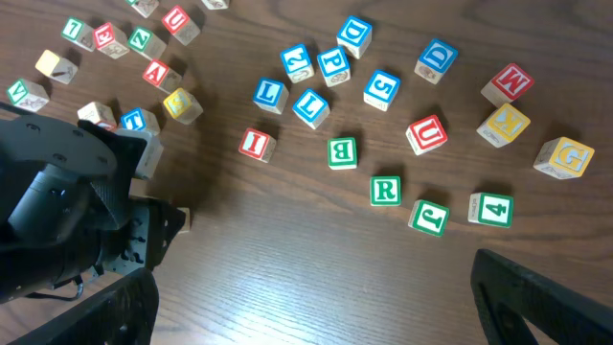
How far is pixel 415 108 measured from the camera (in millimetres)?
357

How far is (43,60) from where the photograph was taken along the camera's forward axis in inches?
17.00

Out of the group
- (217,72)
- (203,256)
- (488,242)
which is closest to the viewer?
(488,242)

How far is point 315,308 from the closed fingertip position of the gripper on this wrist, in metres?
0.28

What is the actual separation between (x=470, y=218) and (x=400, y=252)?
0.08m

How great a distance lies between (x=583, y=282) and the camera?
306mm

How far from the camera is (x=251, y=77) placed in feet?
1.31

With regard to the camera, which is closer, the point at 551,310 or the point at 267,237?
the point at 551,310

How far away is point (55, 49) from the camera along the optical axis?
18.48 inches

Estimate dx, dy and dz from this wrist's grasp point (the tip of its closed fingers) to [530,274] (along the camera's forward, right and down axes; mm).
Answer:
(-19, 56, -9)

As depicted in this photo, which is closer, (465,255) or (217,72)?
(465,255)

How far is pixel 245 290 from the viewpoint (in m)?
0.37

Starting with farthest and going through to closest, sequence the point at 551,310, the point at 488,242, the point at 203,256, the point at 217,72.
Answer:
the point at 217,72 → the point at 203,256 → the point at 488,242 → the point at 551,310

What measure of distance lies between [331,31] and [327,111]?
10.9 centimetres

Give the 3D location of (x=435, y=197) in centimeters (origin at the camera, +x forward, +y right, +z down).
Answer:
(34.1, 14.5, 3.0)

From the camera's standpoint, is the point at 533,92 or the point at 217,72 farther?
the point at 217,72

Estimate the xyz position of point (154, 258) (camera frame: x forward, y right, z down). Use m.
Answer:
(0.285, -0.137, 0.081)

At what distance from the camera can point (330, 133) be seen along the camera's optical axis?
14.64 inches

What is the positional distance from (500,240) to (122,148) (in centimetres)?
38.3

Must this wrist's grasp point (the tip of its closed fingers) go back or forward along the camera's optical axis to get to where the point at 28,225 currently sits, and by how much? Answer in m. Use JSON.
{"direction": "forward", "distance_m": 0.080}

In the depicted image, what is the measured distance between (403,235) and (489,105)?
0.17m

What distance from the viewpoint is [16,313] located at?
16.73 inches

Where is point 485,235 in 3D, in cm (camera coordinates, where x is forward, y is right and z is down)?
(32.7, 19.3, 6.9)

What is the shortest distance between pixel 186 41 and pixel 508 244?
460 millimetres

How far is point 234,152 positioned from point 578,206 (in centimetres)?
38.2

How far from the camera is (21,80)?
0.43 m

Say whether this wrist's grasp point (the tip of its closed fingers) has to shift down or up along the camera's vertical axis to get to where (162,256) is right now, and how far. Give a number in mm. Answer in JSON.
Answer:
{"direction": "down", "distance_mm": 52}
